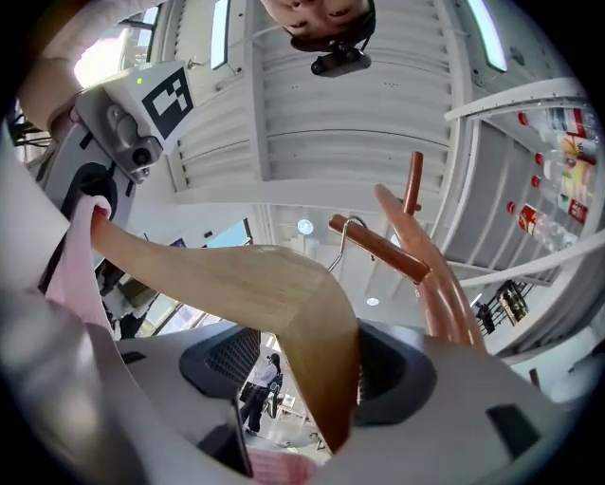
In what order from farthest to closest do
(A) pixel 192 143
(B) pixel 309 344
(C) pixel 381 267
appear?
(C) pixel 381 267 → (A) pixel 192 143 → (B) pixel 309 344

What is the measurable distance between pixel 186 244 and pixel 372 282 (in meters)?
6.32

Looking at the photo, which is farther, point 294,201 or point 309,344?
point 294,201

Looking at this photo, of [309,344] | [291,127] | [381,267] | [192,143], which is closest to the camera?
[309,344]

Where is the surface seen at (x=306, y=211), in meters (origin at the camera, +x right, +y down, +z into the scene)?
(0.137, -1.010, 4.560)

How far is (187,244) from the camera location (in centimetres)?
243.6

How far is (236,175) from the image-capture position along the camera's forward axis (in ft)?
5.82

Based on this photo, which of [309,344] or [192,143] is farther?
[192,143]

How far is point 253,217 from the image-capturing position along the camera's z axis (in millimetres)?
4511

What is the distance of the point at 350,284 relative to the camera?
19.479 feet

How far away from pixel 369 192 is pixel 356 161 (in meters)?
0.40

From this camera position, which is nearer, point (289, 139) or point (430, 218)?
point (430, 218)

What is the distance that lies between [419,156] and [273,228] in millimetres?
4779

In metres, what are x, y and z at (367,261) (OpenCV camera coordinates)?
(2.479, 0.717, 5.162)

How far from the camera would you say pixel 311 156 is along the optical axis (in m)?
1.39

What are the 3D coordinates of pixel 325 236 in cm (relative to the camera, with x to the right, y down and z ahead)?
(80.0, -19.6, 488.3)

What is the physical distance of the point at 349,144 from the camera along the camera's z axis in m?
1.21

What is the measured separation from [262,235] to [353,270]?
380.9 cm

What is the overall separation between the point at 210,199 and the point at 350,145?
6.343ft

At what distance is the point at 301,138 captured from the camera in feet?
4.31

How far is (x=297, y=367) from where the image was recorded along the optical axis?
0.07 m

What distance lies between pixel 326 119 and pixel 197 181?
7.439 ft

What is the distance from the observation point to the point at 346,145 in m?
1.23
